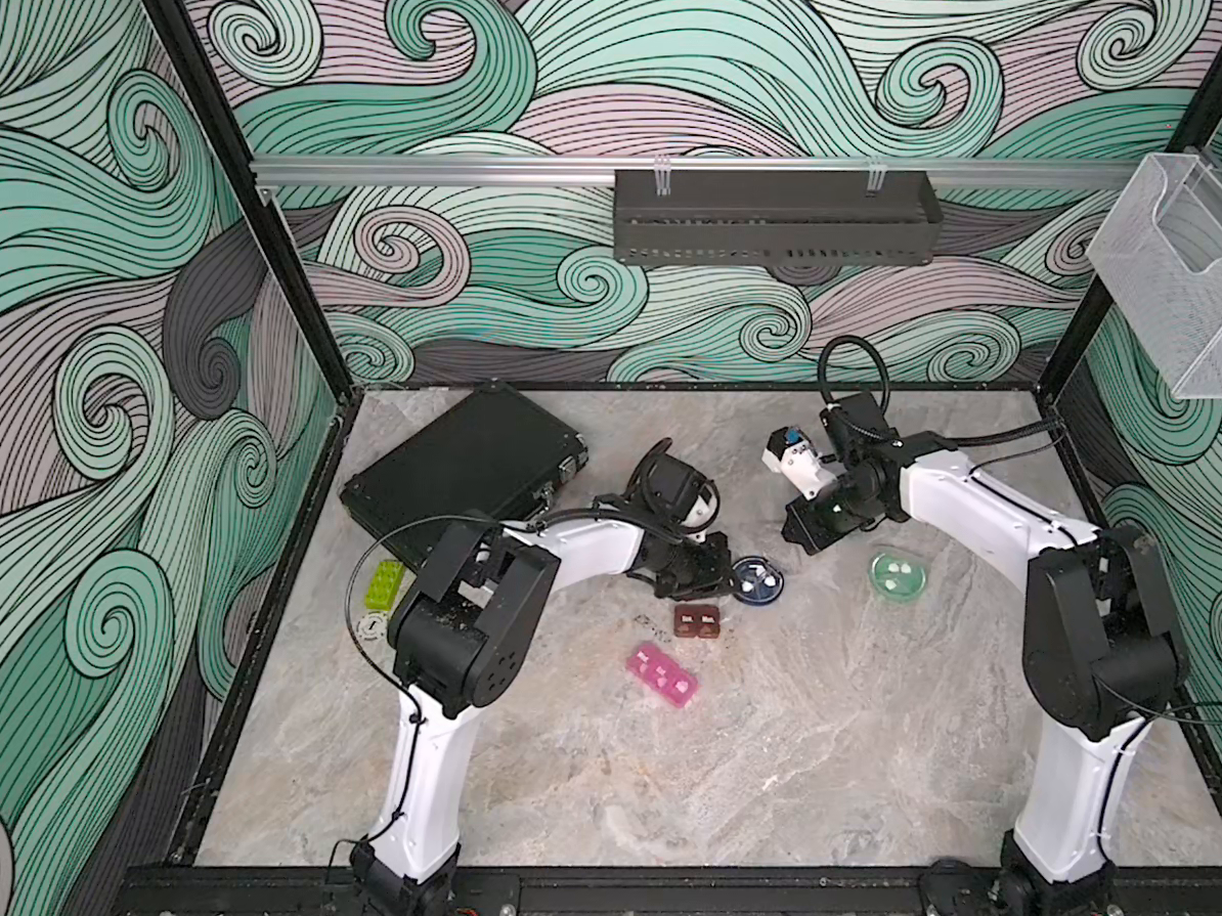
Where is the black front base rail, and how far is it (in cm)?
(730, 895), 77.3 cm
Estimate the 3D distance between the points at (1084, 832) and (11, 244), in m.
1.03
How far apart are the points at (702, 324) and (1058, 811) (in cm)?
81.2
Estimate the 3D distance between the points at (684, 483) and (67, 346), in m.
0.62
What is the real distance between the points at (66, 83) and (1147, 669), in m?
1.05
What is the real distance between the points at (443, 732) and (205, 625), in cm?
52.3
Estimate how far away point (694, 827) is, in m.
0.81
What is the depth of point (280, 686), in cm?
91.1
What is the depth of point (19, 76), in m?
0.65
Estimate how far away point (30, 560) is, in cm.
66.7
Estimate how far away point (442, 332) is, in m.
1.18
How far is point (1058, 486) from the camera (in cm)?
111.2
